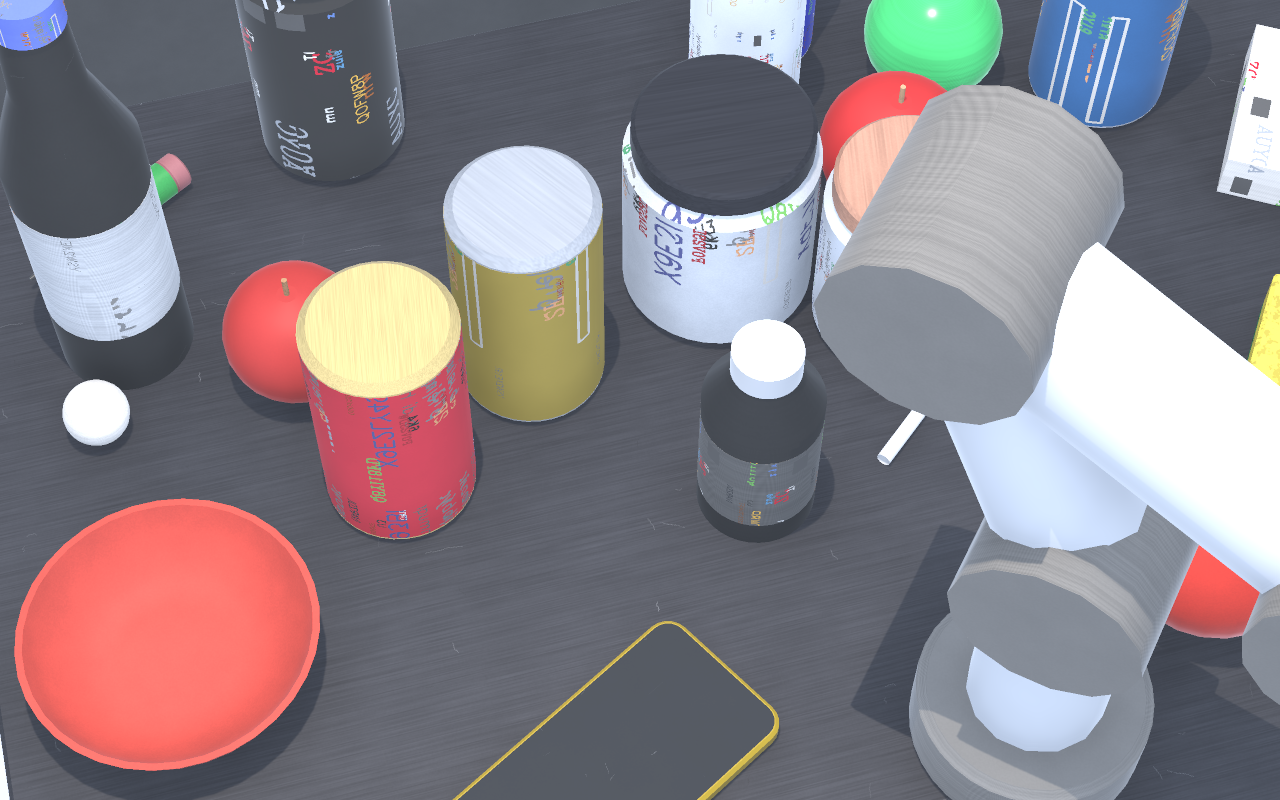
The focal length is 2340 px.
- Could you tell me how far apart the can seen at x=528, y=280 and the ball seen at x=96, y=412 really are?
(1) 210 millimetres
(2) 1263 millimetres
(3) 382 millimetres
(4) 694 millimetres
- 1
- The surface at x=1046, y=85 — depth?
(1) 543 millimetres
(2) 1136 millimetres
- 2
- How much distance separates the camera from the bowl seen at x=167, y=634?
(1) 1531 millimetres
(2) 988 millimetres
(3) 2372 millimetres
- 2
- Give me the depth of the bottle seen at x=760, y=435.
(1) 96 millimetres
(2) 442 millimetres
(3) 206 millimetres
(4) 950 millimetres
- 4
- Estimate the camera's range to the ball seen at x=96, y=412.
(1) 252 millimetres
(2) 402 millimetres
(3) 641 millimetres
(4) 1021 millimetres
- 4
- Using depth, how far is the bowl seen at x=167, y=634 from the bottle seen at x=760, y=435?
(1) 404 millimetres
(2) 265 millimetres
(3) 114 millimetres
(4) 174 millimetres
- 2
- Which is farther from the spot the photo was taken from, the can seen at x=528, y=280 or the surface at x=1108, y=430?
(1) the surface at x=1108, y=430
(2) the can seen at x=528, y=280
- 2
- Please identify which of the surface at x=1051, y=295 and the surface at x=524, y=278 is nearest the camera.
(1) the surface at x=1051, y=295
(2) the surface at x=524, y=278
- 1
